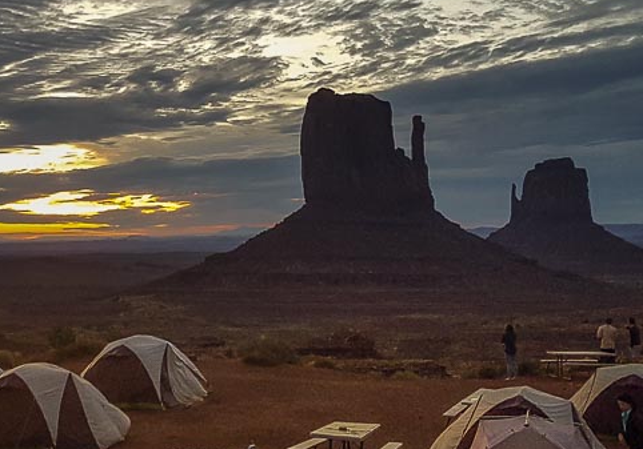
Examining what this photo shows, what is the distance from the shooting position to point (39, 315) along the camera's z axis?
2605 inches

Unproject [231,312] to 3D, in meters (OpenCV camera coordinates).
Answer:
(-6.93, 6.68, 66.37)

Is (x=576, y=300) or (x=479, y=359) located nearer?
(x=479, y=359)

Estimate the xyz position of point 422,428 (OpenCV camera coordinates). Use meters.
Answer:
(2.09, 4.28, 18.97)

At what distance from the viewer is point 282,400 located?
22.7m

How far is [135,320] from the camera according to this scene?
5889 cm

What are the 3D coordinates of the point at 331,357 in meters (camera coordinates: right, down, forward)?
(0.34, 5.19, 34.61)

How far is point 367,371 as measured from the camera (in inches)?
1163

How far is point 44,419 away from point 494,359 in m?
23.9

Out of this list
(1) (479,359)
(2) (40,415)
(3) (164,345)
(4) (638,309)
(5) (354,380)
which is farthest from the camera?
(4) (638,309)

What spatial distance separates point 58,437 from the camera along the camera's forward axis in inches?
627

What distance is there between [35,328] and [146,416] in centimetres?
3460

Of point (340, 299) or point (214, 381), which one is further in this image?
point (340, 299)

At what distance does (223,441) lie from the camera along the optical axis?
17.8m

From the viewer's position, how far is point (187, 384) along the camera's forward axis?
22346mm

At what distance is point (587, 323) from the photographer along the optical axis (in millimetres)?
55579

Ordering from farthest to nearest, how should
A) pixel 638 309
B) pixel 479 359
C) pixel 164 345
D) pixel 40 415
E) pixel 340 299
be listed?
pixel 340 299
pixel 638 309
pixel 479 359
pixel 164 345
pixel 40 415

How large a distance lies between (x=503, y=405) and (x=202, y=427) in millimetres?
7605

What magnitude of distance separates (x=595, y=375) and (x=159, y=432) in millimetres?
8927

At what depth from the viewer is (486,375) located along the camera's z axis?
27.7 m

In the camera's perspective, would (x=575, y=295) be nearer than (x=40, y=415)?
No

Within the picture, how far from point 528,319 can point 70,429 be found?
4665cm

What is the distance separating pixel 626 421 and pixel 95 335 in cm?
3226
